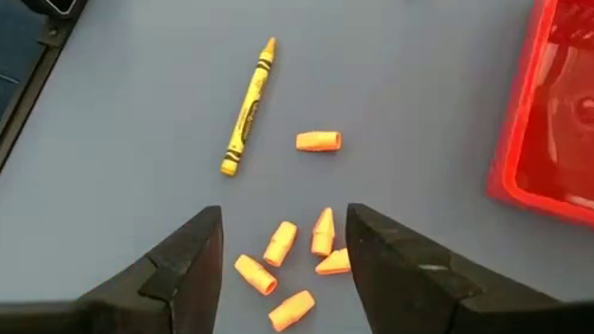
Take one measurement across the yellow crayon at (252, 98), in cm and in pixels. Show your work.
True span ≈ 9.1 cm
Endpoints: (226, 175), (273, 38)
Span in pixels = √((273 − 226)² + (175 − 38)²) = 145 px
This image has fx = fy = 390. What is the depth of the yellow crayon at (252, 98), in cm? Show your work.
Distance from the camera = focal length × true span ÷ span in pixels = 390 × 9.1 ÷ 145 = 24.5 cm
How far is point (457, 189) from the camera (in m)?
0.202
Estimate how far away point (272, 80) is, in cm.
24.0
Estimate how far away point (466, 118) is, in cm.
21.0
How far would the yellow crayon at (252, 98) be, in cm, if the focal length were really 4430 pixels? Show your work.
Distance from the camera = focal length × true span ÷ span in pixels = 4430 × 9.1 ÷ 145 = 278.0 cm
